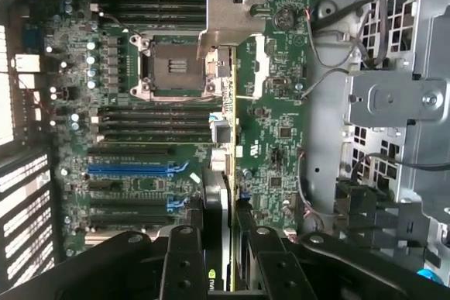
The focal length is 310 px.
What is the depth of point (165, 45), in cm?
32.7
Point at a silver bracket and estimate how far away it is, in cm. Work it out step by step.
Position in the image: (385, 98)
Edge pixels: (395, 72), (395, 126)
Apparent size = 126 - 72 = 54 px
True size ~ 4.7 cm
Distance = focal length * true size / apparent size = 310 * 4.7 / 54 = 27.0 cm
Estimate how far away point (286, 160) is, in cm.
35.2
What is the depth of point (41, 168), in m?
0.323
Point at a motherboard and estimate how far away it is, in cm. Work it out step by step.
Position in the image: (149, 115)
Edge pixels: (50, 121), (300, 91)
Apparent size = sqrt((300 - 50)**2 + (121 - 91)**2) = 252 px
True size ~ 27.9 cm
Distance = focal length * true size / apparent size = 310 * 27.9 / 252 = 34.3 cm
